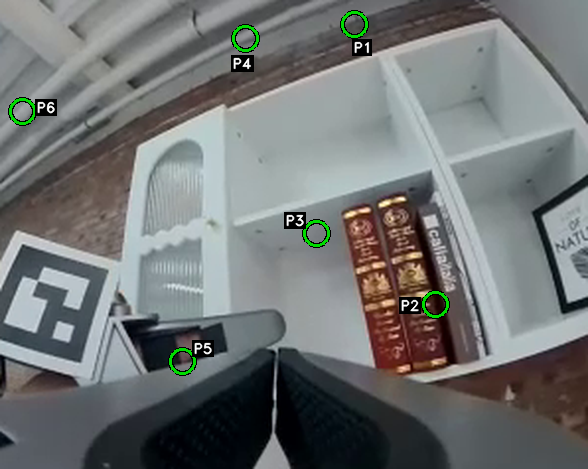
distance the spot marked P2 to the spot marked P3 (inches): 12.4
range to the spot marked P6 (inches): 45.7
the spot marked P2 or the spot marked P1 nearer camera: spot marked P2
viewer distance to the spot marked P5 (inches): 6.3
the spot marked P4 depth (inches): 42.8
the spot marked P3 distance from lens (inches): 26.0
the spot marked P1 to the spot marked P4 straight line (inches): 18.6
